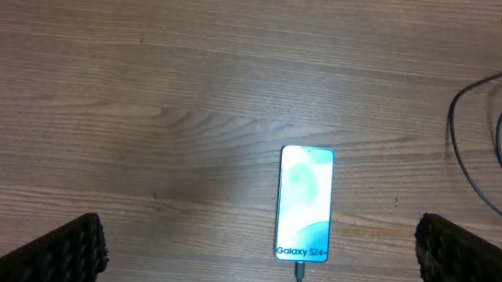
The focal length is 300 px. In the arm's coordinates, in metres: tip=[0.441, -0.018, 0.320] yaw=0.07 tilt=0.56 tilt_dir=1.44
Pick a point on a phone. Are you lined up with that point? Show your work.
Phone: at (302, 229)
Where the gripper would land: (223, 172)
Gap right in the picture ≈ 0.110 m
Gap up in the picture ≈ -0.079 m
Picture right, in the arm's axes = (cos(yaw), sin(yaw)) = (cos(0.07), sin(0.07)) = (0.998, 0.070)
Picture up, in the arm's axes = (-sin(yaw), cos(yaw)) = (-0.070, 0.998)
Move = gap right × picture right + gap up × picture up = 0.110 × (0.998, 0.070) + (-0.079) × (-0.070, 0.998) = (0.115, -0.071) m
New position = tip + move = (0.441, -0.018) + (0.115, -0.071) = (0.556, -0.089) m
Distance to move = √(0.115² + (-0.071)²) = 0.135 m
Lined up (within 0.02 m)? 0.135 ≥ 0.02, so no
